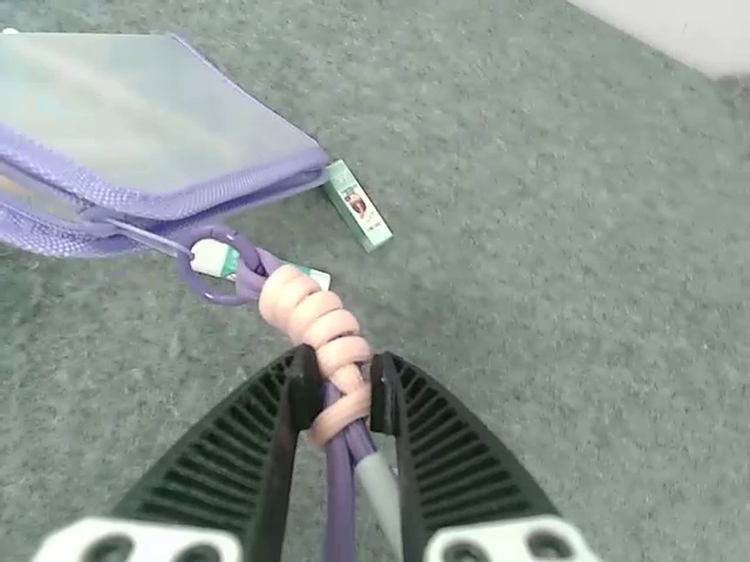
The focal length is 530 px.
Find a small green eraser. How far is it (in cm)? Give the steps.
Location: (345, 192)
Edge pixels: (340, 214), (367, 196)
Apparent span = √((367 − 340)² + (214 − 196)²) = 32 px
Real span ≈ 2.1 cm
Depth = focal length × real span ÷ apparent span = 530 × 2.1 ÷ 32 = 34.8 cm
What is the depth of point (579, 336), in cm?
37.5
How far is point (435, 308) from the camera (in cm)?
34.3
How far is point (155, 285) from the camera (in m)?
0.288
